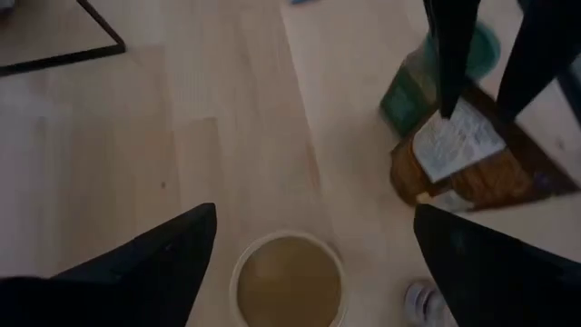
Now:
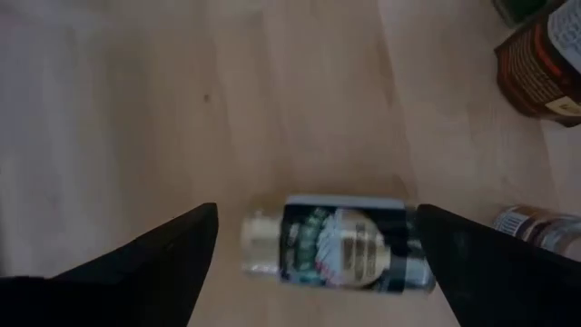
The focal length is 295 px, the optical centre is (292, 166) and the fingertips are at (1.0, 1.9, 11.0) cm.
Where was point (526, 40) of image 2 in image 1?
[405, 148]
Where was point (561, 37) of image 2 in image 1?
[419, 150]
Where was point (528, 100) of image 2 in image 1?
[407, 192]
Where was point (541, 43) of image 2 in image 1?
[410, 152]
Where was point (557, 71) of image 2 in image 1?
[419, 173]
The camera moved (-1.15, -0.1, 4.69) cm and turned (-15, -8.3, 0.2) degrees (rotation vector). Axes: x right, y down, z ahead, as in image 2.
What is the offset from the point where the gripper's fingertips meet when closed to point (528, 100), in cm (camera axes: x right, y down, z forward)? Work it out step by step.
In image 1: (407, 192)
Lens distortion: small
Without the rotation = (407, 192) rotated by (15, 8.3, -0.2) degrees = (461, 113)
Disparity in x = 461 - 528 = -67 px
Pixels from centre = 461 - 292 = 169 px
Depth = (focal length × move right - pixels from centre × move ahead) / disparity = (295 × (-1.15) - 169 × 4.69) / (-67) = (-339.25 - 792.61) / (-67) = -1131.86 / (-67) = 16.9 cm
Right of the camera ≈ 13.7 cm
Down from the camera ≈ -3.8 cm
Offset = (right, down, depth) - fingertips = (13.7, -3.8, 16.9) - (1.0, 1.9, 11.0) = (12.7, -5.7, 5.9) cm
Would the fingertips close on that exact spot? no
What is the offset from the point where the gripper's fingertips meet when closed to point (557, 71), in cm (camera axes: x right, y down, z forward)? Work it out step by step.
In image 1: (419, 173)
Lens distortion: small
Without the rotation = (419, 173) rotated by (15, 8.3, -0.2) degrees = (478, 91)
Disparity in x = 478 - 557 = -79 px
Pixels from centre = 478 - 292 = 186 px
Depth = (focal length × move right - pixels from centre × move ahead) / disparity = (295 × (-1.15) - 186 × 4.69) / (-79) = (-339.25 - 872.34) / (-79) = -1211.59 / (-79) = 15.3 cm
Right of the camera ≈ 13.9 cm
Down from the camera ≈ -5.0 cm
Offset = (right, down, depth) - fingertips = (13.9, -5.0, 15.3) - (1.0, 1.9, 11.0) = (12.9, -6.9, 4.3) cm
Would the fingertips close on that exact spot? no
